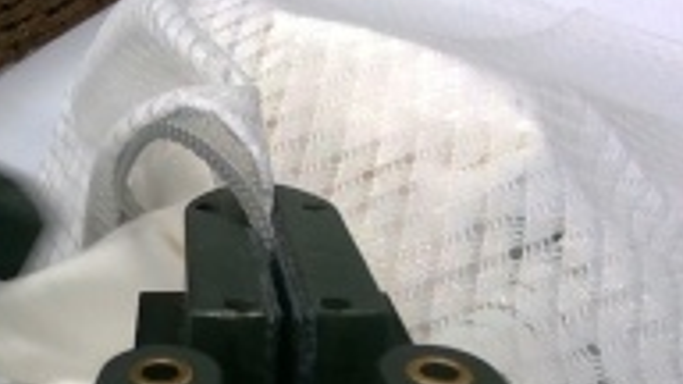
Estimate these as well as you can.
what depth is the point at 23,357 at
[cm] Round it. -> 14 centimetres
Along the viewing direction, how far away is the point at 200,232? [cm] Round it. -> 10 centimetres
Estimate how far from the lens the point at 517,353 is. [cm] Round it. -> 18 centimetres
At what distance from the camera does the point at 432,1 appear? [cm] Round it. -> 39 centimetres
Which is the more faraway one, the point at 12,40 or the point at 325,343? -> the point at 12,40
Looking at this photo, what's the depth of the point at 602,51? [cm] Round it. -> 35 centimetres
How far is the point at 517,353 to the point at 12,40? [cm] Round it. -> 26 centimetres
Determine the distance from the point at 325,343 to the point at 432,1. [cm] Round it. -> 33 centimetres
